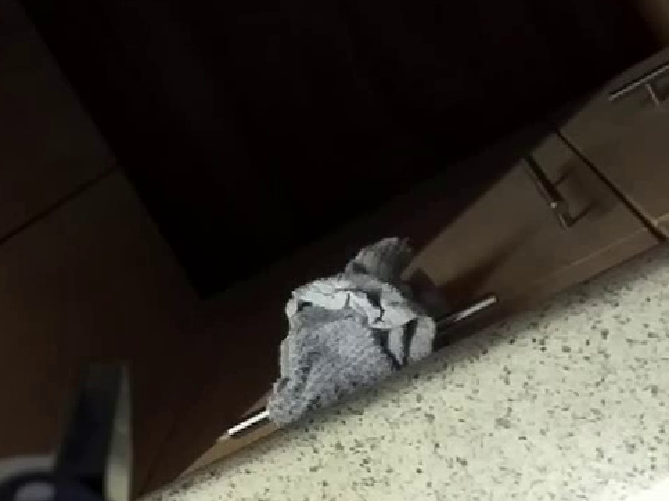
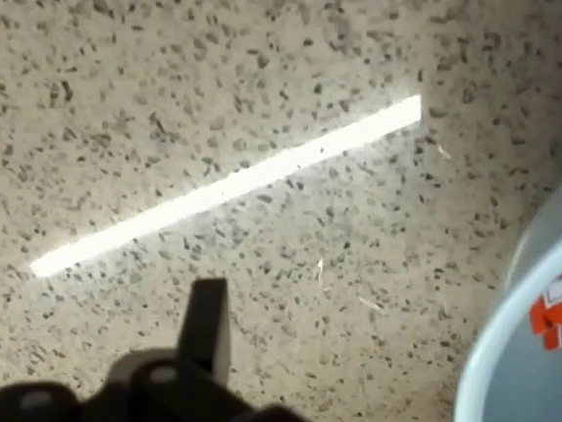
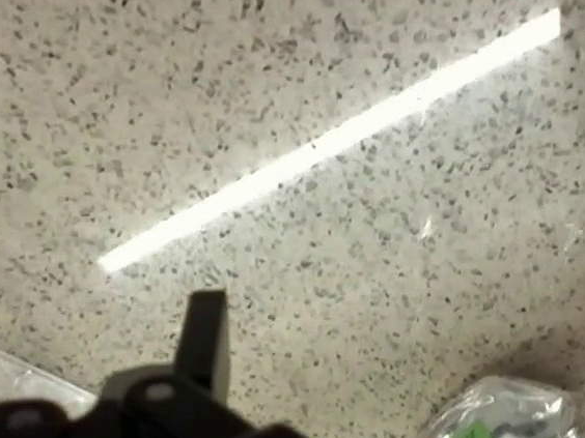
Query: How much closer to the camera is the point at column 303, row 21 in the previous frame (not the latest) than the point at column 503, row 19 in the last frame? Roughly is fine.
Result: 2 inches
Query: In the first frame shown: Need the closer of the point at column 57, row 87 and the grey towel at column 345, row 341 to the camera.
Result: the grey towel at column 345, row 341
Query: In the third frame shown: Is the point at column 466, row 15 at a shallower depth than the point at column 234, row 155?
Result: yes
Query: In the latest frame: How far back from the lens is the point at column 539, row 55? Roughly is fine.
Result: approx. 10 inches
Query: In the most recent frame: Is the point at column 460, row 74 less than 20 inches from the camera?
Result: yes
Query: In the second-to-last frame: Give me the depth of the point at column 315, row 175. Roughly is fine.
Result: approx. 9 inches
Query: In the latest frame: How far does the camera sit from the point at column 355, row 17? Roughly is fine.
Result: approx. 10 inches
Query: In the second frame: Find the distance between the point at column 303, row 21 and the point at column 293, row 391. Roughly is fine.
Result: approx. 6 inches
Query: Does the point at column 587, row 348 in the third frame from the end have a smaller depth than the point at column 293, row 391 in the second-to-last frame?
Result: no
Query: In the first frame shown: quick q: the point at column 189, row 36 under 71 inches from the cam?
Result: yes
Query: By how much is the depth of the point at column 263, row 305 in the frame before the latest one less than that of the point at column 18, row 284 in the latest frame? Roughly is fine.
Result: 3 inches
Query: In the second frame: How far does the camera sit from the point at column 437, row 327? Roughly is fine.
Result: approx. 11 inches
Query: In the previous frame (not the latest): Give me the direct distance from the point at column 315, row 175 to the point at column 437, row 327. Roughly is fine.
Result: approx. 3 inches
